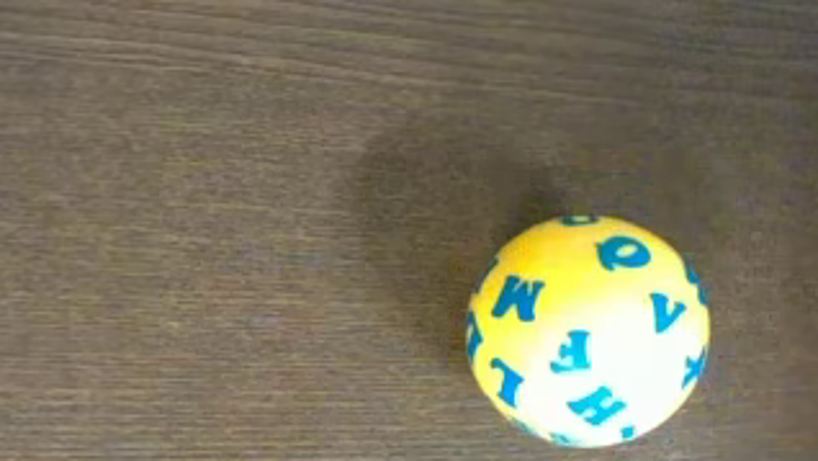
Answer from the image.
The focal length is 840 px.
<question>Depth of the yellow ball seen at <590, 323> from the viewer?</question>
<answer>21.1 cm</answer>
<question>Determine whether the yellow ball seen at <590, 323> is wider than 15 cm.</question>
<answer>no</answer>
